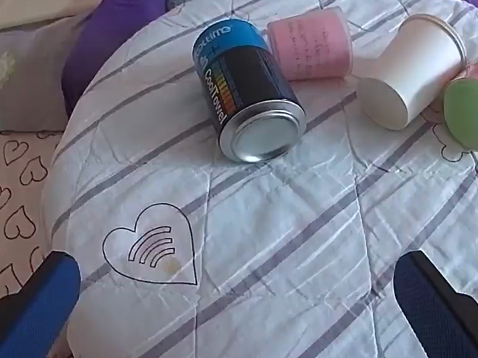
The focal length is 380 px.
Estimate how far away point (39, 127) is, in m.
0.931
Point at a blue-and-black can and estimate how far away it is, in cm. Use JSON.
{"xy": [258, 114], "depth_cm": 25.2}
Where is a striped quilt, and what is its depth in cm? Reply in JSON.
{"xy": [241, 336], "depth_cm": 20.7}
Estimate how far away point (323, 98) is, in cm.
33.3
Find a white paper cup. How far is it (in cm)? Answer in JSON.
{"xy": [422, 58], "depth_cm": 28.0}
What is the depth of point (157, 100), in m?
0.344
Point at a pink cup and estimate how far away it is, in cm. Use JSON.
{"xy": [312, 44], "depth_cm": 31.3}
